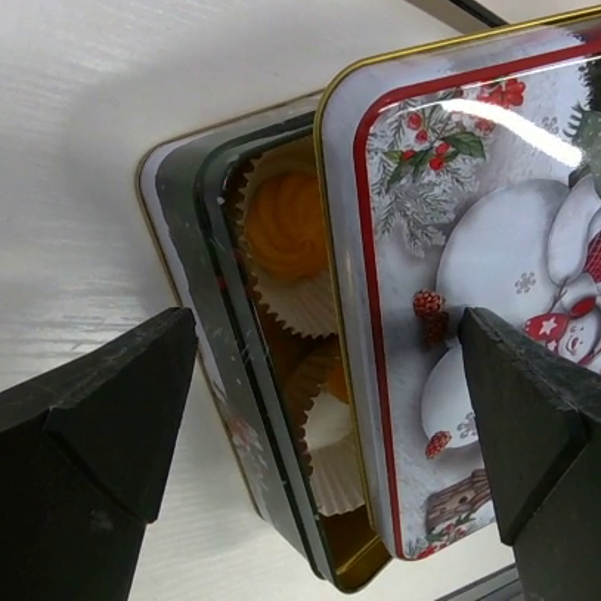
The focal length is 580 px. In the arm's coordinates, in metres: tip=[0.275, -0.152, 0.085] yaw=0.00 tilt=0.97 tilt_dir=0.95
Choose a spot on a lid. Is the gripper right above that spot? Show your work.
Lid: at (579, 176)
Going straight down, the gripper lands at: (327, 317)
Offset right in the picture ≈ 0.050 m
Offset up in the picture ≈ 0.036 m
Picture right, in the arm's axes = (cos(yaw), sin(yaw)) = (cos(0.00), sin(0.00)) = (1.000, 0.000)
Picture up, in the arm's axes = (-sin(yaw), cos(yaw)) = (0.000, 1.000)
Move = offset right × picture right + offset up × picture up = 0.050 × (1.000, 0.000) + 0.036 × (0.000, 1.000) = (0.050, 0.036) m
New position = tip + move = (0.275, -0.152) + (0.050, 0.036) = (0.325, -0.116) m
Length of the move = √(0.050² + 0.036²) = 0.062 m
Lined up (within 0.02 m)? 0.062 ≥ 0.02, so no
